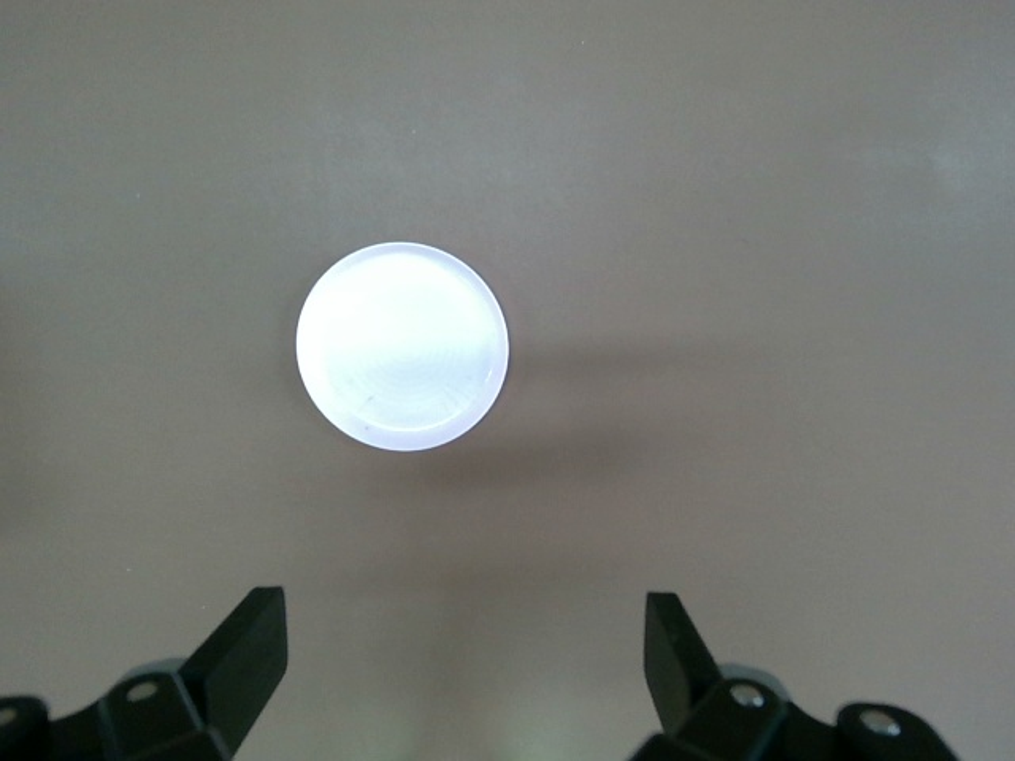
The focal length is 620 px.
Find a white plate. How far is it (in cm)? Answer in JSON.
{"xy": [400, 332], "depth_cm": 55.5}
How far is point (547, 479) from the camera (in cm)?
59.1
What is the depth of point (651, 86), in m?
0.53
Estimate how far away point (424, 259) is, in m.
0.54
